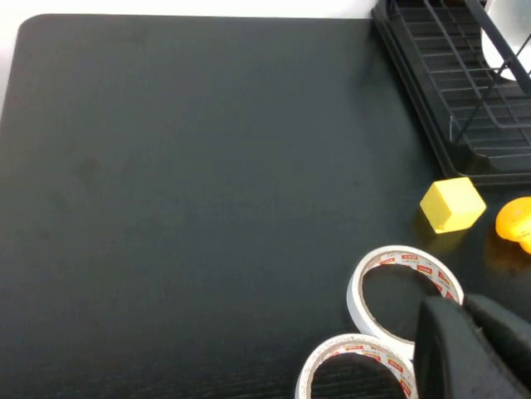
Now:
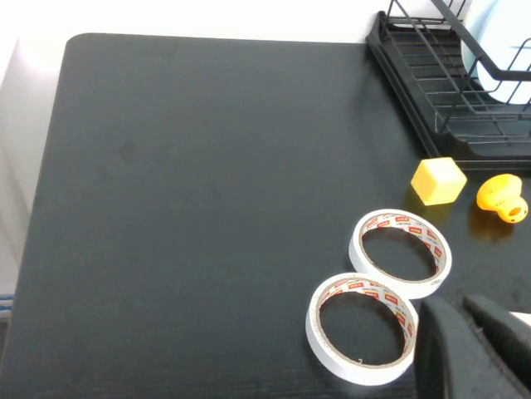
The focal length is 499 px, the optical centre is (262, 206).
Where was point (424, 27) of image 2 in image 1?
[438, 0]
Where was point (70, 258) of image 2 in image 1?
[14, 320]
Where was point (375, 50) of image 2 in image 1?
[381, 28]
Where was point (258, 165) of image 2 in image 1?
[242, 185]
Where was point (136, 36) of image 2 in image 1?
[102, 17]
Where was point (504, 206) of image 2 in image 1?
[529, 238]
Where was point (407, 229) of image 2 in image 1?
[415, 266]
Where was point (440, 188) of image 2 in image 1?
[454, 217]
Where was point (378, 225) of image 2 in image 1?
[382, 263]
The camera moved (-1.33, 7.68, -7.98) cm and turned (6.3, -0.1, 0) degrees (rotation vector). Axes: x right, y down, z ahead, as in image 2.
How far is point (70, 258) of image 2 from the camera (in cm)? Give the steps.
In image 1: (14, 320)
Lens distortion: small
Corrected for the turn = (14, 320) rotated by (-6.3, 0.1, 0) degrees = (7, 379)
Parallax in y = 379 - 258 = 121 px
Pixels from centre = 379 - 206 = 173 px
Depth = (focal length * move down - pixels from centre * move ahead) / parallax = (499 * 7.68 - 173 * (-7.98)) / 121 = (3832.32 - (-1380.54)) / 121 = 5212.86 / 121 = 43.1 cm
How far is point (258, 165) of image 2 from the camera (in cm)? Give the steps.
In image 1: (242, 185)
Lens distortion: small
Corrected for the turn = (242, 185) rotated by (-6.3, 0.1, 0) degrees = (243, 240)
Parallax in y = 240 - 165 = 75 px
Pixels from centre = 240 - 206 = 34 px
Depth = (focal length * move down - pixels from centre * move ahead) / parallax = (499 * 7.68 - 34 * (-7.98)) / 75 = (3832.32 - (-271.32)) / 75 = 4103.64 / 75 = 54.7 cm
